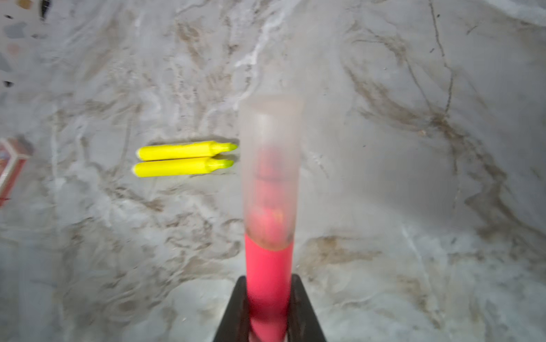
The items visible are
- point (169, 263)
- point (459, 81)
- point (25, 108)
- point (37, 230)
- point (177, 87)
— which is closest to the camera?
point (459, 81)

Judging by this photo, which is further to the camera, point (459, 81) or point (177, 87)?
point (177, 87)

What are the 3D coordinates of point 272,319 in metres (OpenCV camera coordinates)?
(0.000, 0.045, 0.079)

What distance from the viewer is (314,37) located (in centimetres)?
21.9

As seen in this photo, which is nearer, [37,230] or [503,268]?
[503,268]

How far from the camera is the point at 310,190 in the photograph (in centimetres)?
20.1

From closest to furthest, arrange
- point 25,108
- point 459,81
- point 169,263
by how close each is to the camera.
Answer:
point 459,81, point 169,263, point 25,108

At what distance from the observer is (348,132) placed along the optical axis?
0.197 m

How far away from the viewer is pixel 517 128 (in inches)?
6.26

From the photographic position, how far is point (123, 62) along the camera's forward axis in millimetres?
310

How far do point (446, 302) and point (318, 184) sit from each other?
11.0 centimetres

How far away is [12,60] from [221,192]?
0.564m

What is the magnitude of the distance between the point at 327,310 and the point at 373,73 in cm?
18.3

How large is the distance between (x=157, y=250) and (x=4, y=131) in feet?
1.318

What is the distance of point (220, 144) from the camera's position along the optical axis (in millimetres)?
227

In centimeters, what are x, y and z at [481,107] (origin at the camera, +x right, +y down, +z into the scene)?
(14.9, -4.3, 16.8)

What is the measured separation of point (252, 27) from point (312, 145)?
0.470 ft

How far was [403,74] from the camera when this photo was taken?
0.188 metres

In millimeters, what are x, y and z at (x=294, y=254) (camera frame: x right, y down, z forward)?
(18, 64, 199)

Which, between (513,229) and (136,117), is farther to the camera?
(136,117)

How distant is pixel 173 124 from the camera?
264 mm

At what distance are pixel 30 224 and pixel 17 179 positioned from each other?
0.270 ft

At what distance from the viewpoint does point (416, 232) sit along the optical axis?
172mm
